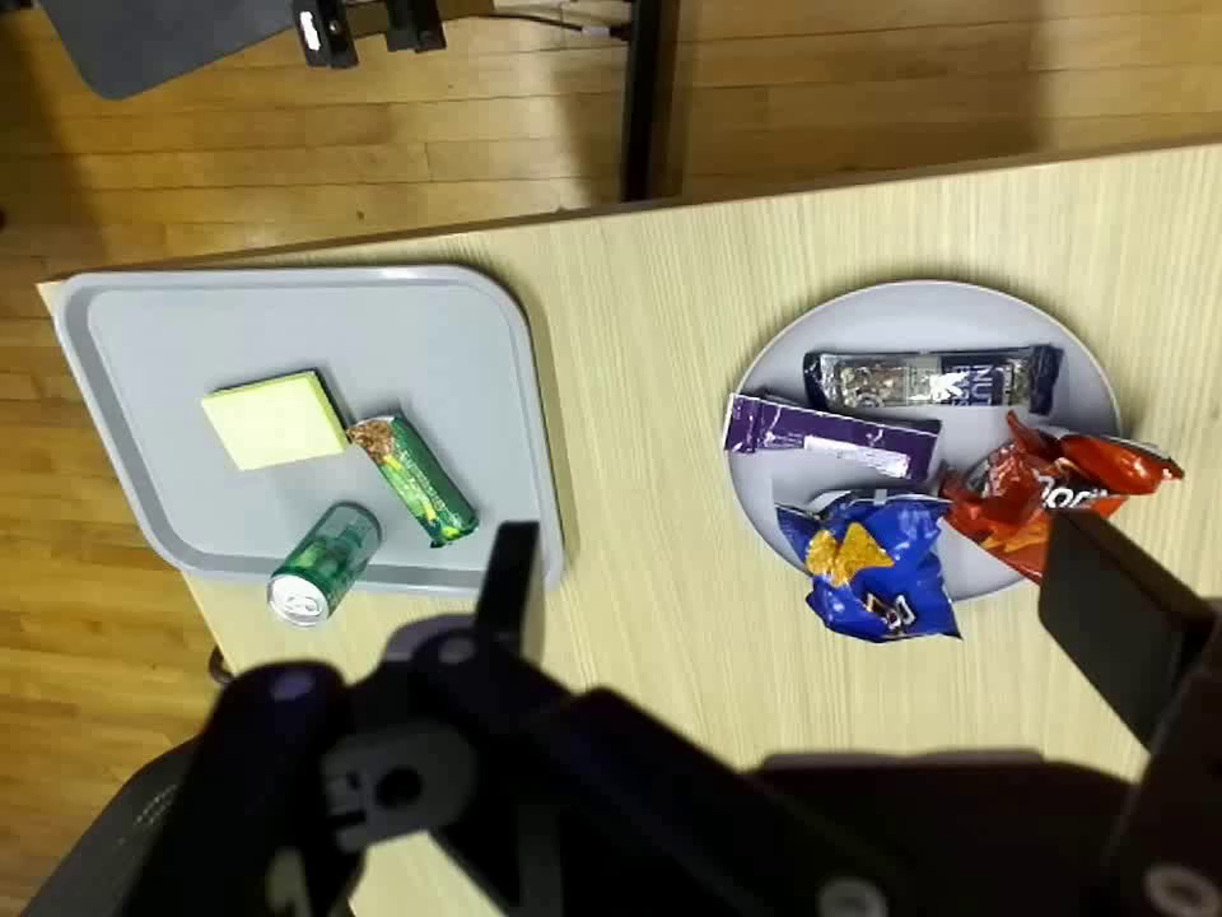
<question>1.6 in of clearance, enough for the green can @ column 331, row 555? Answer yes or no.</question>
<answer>No</answer>
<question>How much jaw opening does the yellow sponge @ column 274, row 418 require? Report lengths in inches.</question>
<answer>2.8</answer>
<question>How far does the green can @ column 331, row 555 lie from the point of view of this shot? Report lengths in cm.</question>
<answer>76.0</answer>
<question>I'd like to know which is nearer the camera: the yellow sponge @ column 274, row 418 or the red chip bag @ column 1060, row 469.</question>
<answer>red chip bag</answer>
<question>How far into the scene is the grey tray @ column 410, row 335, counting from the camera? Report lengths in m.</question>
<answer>0.713</answer>
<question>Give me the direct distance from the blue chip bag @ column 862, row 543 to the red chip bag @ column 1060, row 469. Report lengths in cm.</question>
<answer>14.0</answer>
